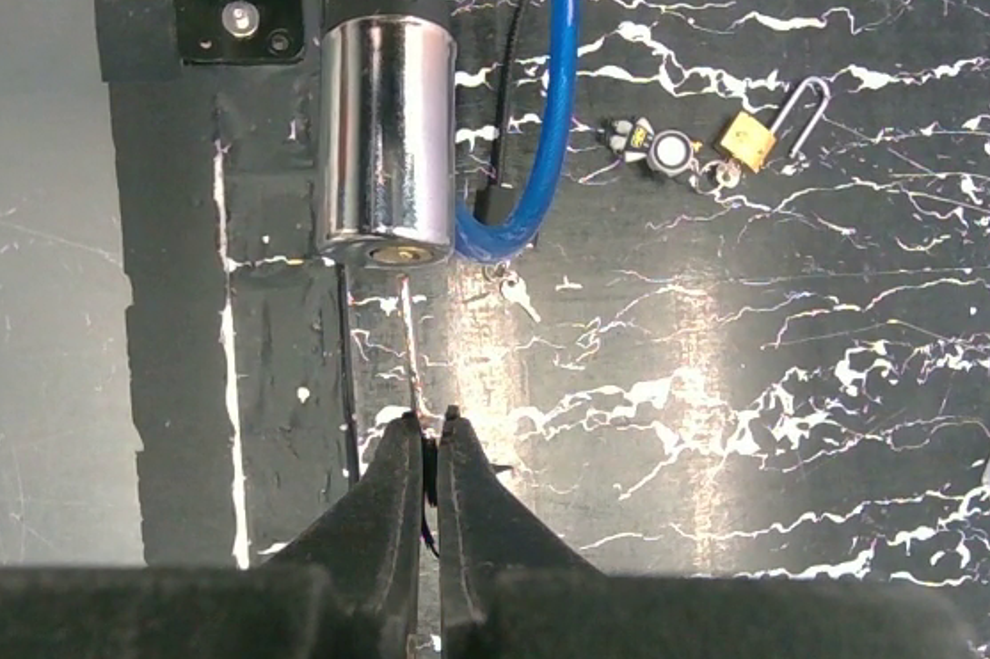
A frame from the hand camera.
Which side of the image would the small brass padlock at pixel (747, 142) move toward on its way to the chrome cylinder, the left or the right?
Left
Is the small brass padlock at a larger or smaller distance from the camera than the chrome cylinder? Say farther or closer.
Farther
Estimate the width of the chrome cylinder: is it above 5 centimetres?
Nope
